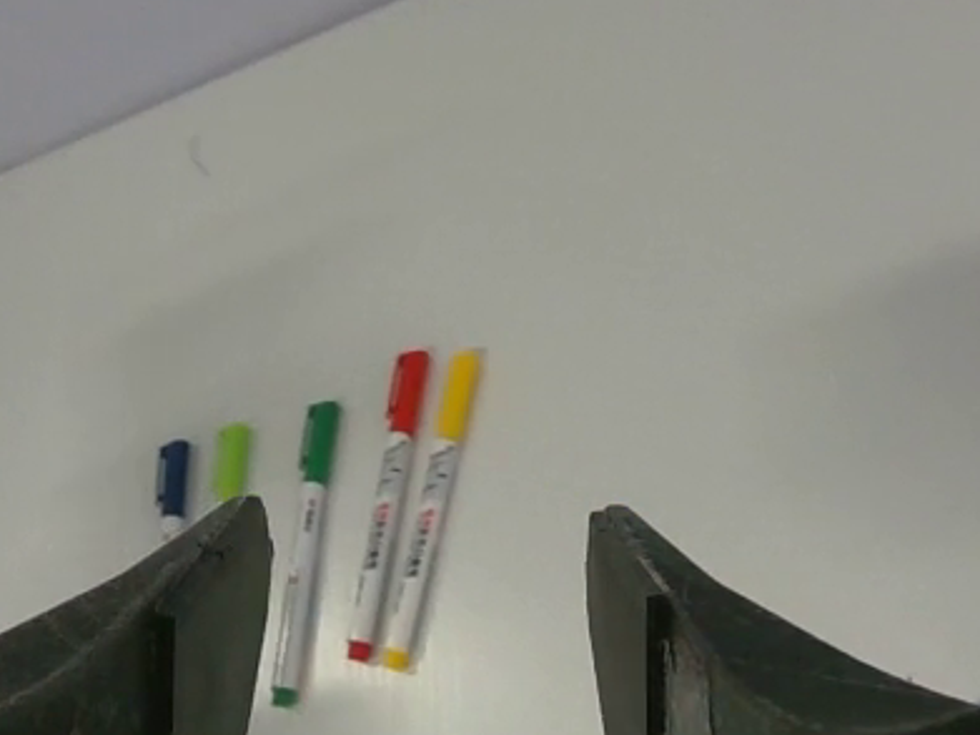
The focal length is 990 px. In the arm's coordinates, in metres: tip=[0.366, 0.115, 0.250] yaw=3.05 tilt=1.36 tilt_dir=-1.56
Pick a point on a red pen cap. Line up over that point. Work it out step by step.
Red pen cap: pixel (412, 367)
Going straight down, the gripper lands at: (760, 721)
Offset right in the picture ≈ -0.136 m
Offset up in the picture ≈ 0.164 m
Picture right, in the arm's axes = (cos(yaw), sin(yaw)) = (cos(3.05), sin(3.05)) = (-0.996, 0.091)
Picture up, in the arm's axes = (-sin(yaw), cos(yaw)) = (-0.091, -0.996)
Move = offset right × picture right + offset up × picture up = -0.136 × (-0.996, 0.091) + 0.164 × (-0.091, -0.996) = (0.121, -0.176) m
Goal = tip + move = (0.366, 0.115) + (0.121, -0.176) = (0.487, -0.061) m
Distance to move = √(0.121² + (-0.176)²) = 0.214 m
Lined up already (within 0.02 m)? 0.214 ≥ 0.02, so no
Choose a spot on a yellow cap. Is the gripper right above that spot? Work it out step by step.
Yellow cap: pixel (467, 362)
Going straight down, the gripper lands at: (760, 721)
Offset right in the picture ≈ -0.109 m
Offset up in the picture ≈ 0.162 m
Picture right, in the arm's axes = (cos(yaw), sin(yaw)) = (cos(3.05), sin(3.05)) = (-0.996, 0.091)
Picture up, in the arm's axes = (-sin(yaw), cos(yaw)) = (-0.091, -0.996)
Move = offset right × picture right + offset up × picture up = -0.109 × (-0.996, 0.091) + 0.162 × (-0.091, -0.996) = (0.094, -0.171) m
Goal = tip + move = (0.366, 0.115) + (0.094, -0.171) = (0.460, -0.056) m
Distance to move = √(0.094² + (-0.171)²) = 0.195 m
Lined up (within 0.02 m)? 0.195 ≥ 0.02, so no
